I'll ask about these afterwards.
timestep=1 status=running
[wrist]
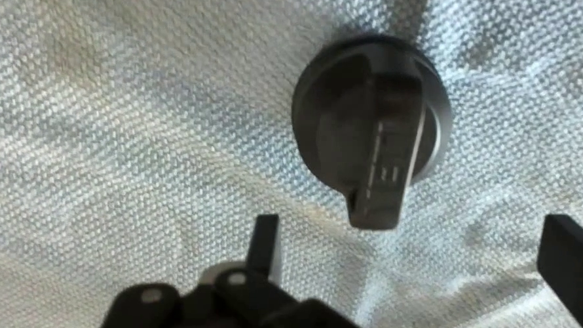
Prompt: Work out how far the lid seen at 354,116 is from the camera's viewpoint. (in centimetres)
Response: It's 19.6 centimetres away.

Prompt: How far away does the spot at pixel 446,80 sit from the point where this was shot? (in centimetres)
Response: Close to 25.6 centimetres.

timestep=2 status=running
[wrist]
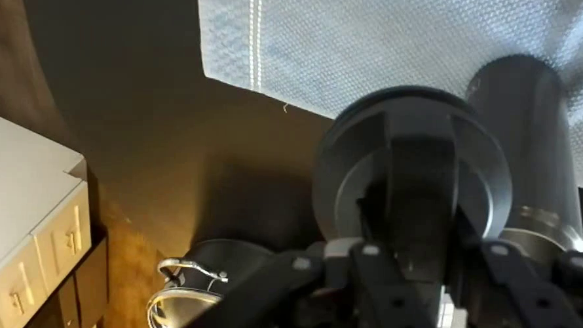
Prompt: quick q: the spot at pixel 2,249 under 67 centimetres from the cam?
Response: nope

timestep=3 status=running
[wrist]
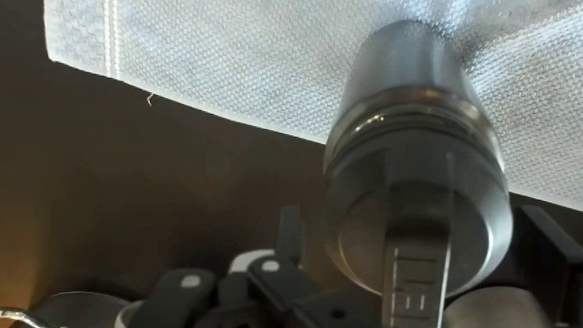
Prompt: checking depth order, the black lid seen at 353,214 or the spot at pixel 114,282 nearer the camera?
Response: It looks like the black lid seen at 353,214 is nearer.

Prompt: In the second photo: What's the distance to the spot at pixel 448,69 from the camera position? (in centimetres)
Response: 43.8 centimetres or so.

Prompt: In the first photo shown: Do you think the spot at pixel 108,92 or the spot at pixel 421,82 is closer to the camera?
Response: That would be the spot at pixel 421,82.

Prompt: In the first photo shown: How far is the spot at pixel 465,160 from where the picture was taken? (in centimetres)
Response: Roughly 27.9 centimetres from the viewpoint.

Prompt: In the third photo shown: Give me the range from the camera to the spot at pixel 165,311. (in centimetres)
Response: I'd estimate 10.4 centimetres.

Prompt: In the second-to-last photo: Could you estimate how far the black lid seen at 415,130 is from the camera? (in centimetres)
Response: Estimated at 14.9 centimetres.

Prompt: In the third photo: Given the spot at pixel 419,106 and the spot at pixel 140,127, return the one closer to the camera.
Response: The spot at pixel 419,106, by the look of it.

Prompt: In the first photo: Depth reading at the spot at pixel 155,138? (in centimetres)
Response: It's roughly 27.9 centimetres from the lens.

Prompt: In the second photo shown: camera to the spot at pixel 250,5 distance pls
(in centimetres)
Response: About 46.8 centimetres.

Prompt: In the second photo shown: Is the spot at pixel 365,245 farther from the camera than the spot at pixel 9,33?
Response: nope

